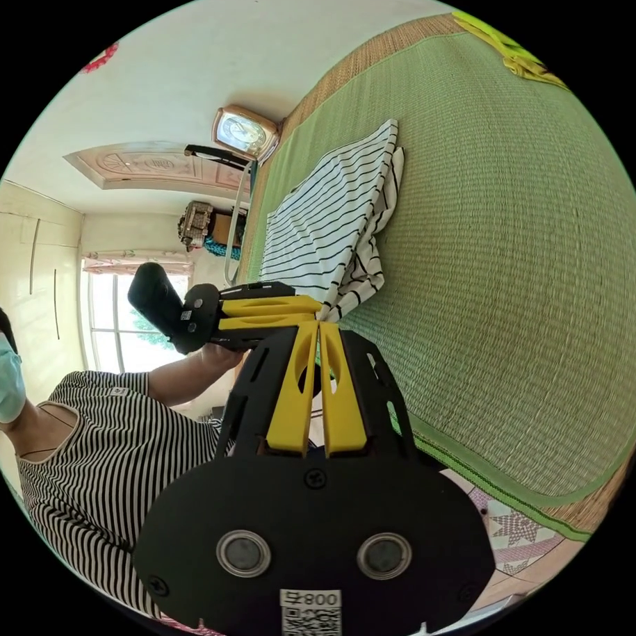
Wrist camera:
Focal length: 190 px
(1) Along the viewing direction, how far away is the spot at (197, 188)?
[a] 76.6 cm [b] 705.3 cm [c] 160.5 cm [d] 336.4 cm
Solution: c
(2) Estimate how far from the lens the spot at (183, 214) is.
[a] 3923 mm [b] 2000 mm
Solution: b
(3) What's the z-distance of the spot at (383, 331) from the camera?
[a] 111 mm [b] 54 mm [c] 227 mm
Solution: c
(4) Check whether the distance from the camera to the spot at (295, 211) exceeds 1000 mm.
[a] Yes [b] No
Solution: b
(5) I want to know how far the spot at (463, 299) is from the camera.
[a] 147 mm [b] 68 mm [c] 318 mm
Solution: a
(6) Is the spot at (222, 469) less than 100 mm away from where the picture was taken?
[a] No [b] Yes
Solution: b
